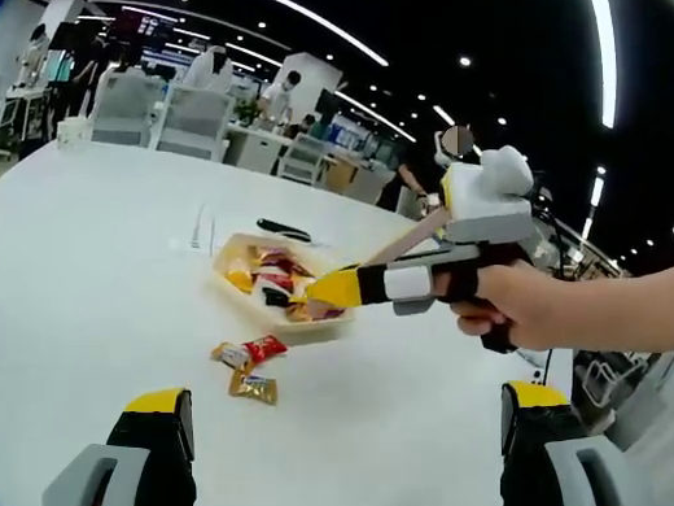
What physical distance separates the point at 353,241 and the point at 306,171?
252.8 cm

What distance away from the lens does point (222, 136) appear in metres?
1.530

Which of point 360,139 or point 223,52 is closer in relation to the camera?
point 223,52

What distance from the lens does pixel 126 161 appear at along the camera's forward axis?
54.1 centimetres

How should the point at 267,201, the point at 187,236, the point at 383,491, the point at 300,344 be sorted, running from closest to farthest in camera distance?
the point at 383,491
the point at 300,344
the point at 187,236
the point at 267,201

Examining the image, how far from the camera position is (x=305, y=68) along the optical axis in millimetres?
4583

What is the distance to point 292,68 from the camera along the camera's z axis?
15.437 ft

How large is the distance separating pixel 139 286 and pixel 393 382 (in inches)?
12.93

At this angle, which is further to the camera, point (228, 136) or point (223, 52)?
point (228, 136)

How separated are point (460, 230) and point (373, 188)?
4821 mm

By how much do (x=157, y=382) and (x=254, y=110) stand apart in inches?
125.80

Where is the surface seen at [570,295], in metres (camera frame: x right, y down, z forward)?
(0.171, 0.029, 0.145)

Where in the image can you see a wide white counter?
(66, 282)

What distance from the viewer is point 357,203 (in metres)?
1.274

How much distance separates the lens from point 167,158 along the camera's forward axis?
0.690 m

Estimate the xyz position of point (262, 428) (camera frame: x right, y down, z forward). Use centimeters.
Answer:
(-6.3, 14.6, 19.0)

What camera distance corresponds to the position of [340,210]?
0.976 meters

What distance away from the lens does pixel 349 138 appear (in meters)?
5.236
